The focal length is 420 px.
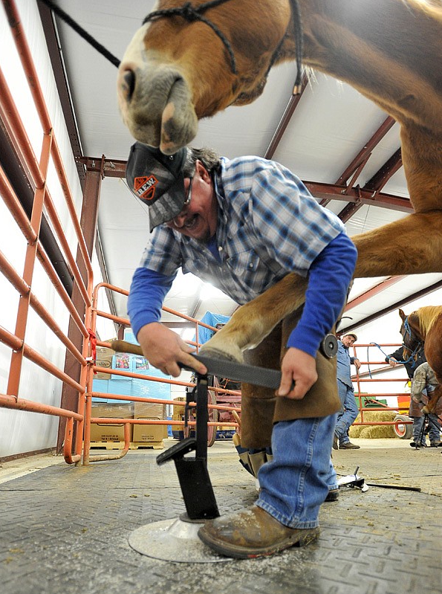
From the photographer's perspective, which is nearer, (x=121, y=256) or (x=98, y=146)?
(x=98, y=146)

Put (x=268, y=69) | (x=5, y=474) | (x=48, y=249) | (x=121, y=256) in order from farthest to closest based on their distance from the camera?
(x=121, y=256) → (x=48, y=249) → (x=5, y=474) → (x=268, y=69)

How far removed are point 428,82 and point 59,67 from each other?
13.4 ft

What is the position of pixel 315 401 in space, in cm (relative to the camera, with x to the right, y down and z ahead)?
(23, 26, 104)

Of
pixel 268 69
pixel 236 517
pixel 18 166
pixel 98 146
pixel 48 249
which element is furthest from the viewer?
pixel 98 146

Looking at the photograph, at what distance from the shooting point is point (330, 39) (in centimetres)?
141

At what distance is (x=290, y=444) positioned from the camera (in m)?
1.02

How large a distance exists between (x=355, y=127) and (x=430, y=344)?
3.65 meters

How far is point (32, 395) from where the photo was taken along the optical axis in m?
3.85

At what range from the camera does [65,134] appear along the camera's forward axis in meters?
5.04

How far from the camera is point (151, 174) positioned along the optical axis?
123 cm

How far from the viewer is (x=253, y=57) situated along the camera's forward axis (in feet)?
4.20

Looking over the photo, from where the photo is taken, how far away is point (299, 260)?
3.55ft

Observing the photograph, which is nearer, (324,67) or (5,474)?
(324,67)

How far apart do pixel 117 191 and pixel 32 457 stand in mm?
4105

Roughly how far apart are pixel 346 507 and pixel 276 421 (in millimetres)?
632

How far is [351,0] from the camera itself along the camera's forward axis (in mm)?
1406

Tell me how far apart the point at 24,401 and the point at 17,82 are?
8.61 ft

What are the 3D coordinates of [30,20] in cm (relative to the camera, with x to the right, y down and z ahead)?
(-158, -229, 348)

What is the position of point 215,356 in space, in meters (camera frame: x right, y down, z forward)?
(-0.01, 0.15, 1.06)

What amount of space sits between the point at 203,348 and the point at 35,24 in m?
3.92

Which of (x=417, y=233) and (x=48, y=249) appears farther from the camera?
(x=48, y=249)

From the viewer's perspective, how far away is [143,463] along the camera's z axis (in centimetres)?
317
